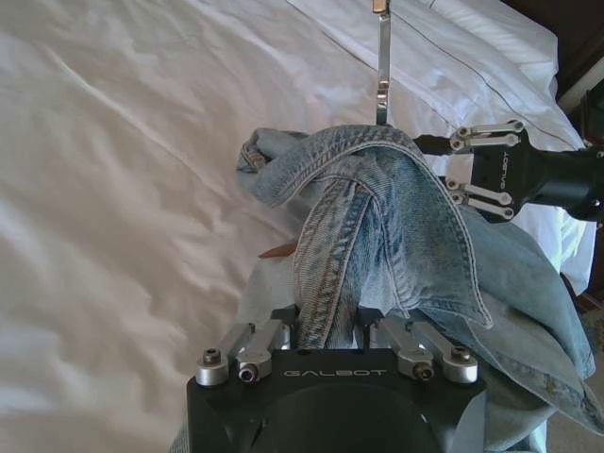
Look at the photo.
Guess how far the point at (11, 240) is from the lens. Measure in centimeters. 36.0 cm
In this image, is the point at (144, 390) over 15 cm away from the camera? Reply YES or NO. YES
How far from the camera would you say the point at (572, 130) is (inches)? 40.6 in
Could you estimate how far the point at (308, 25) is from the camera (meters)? 0.861 m
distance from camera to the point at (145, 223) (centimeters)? 43.0 cm
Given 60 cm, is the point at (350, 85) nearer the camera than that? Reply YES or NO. NO
